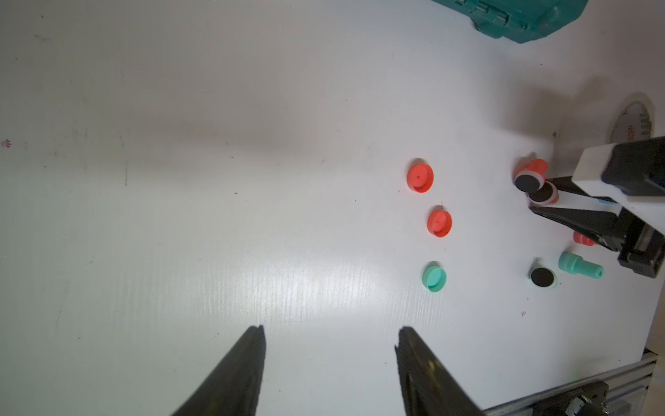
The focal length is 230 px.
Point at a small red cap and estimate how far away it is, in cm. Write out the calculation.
Position in the image: (421, 174)
Opposite edges: (420, 164), (420, 192)
Apparent size = 192 - 164 = 28 px
Physical size ~ 2.6 cm
Depth = focal length * physical size / apparent size = 230 * 2.6 / 28 = 21.4 cm
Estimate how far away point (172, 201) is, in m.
0.17
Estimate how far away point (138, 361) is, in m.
0.18
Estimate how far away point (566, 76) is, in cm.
27.7
